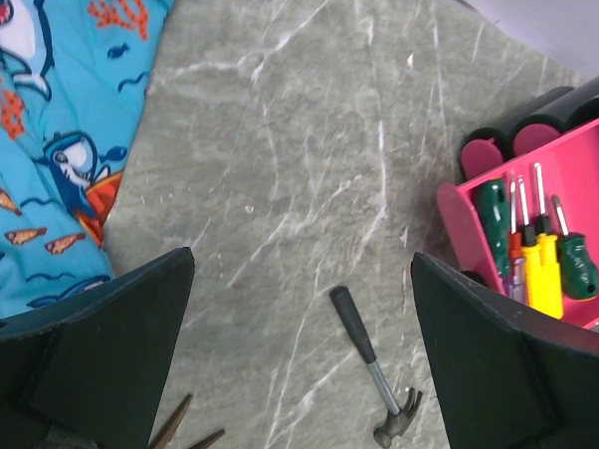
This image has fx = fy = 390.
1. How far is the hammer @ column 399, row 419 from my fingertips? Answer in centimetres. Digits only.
31.4
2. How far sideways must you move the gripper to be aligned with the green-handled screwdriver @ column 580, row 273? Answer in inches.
right 9.4
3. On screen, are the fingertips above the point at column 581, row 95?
no
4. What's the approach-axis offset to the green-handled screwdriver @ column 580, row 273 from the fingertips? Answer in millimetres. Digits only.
98
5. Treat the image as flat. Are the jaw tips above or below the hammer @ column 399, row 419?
above
